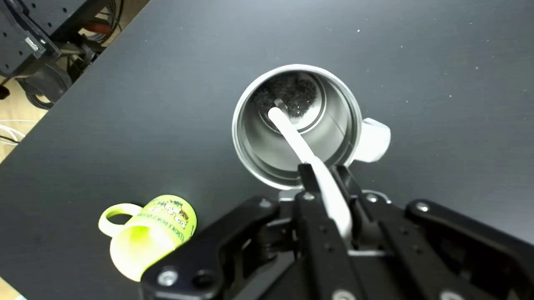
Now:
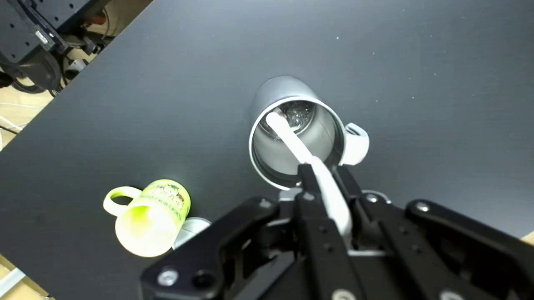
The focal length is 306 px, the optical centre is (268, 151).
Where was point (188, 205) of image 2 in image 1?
[193, 224]
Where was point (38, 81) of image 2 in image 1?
[51, 97]
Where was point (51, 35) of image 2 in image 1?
[42, 41]
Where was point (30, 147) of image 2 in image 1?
[27, 163]
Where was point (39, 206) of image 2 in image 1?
[37, 225]
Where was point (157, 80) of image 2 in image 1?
[157, 86]
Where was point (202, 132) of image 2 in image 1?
[206, 142]
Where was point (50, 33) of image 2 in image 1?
[42, 40]
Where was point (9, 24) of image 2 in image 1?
[2, 33]
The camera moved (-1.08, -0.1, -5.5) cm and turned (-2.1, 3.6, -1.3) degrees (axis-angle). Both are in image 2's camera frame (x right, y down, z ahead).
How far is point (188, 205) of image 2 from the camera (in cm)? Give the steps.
In image 1: (193, 224)
Lens distortion: small
With the camera's turn undone = (193, 224) rotated by (2.1, -3.6, 1.3) degrees = (171, 211)
Parallax in x = 171 - 188 = -17 px
Pixels from centre = 171 - 268 = -97 px
Depth = (focal length · move right - pixels from centre · move ahead) / parallax = (306 · (-1.08) - (-97) · (-5.5)) / (-17) = (-330.48 - 533.5) / (-17) = -863.98 / (-17) = 50.8 cm
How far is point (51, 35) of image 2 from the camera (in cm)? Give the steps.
In image 1: (42, 41)
Lens distortion: small
With the camera's turn undone = (42, 41) rotated by (2.1, -3.6, 1.3) degrees = (10, 16)
Parallax in x = 10 - 51 = -41 px
Pixels from centre = 10 - 268 = -258 px
Depth = (focal length · move right - pixels from centre · move ahead) / parallax = (306 · (-1.08) - (-258) · (-5.5)) / (-41) = (-330.48 - 1419) / (-41) = -1749.48 / (-41) = 42.7 cm
